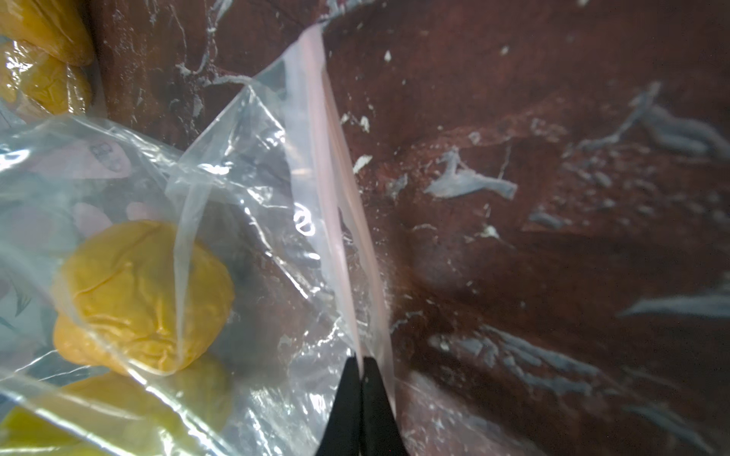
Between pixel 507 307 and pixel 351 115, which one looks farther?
pixel 351 115

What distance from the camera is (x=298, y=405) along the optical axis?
0.480 feet

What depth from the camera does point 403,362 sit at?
0.339 ft

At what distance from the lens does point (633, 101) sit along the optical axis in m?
0.058

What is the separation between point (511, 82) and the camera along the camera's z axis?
0.230 feet

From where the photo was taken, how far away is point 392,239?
98mm

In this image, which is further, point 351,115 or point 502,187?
point 351,115

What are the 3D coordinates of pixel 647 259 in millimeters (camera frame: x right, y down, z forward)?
(68, 8, 61)

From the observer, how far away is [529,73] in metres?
0.067

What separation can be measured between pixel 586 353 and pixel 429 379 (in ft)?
0.163

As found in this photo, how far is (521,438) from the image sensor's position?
82 millimetres

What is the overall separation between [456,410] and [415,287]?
44 millimetres

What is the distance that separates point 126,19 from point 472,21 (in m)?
0.268

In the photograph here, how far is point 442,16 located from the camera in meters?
0.077

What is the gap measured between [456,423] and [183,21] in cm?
24.0

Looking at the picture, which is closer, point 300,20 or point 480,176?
point 480,176

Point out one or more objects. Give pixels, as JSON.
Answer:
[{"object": "pink zip strip", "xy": [336, 178]}, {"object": "orange pear", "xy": [142, 295]}]

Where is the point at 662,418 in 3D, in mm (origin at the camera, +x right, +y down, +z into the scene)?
(75, 45, 63)
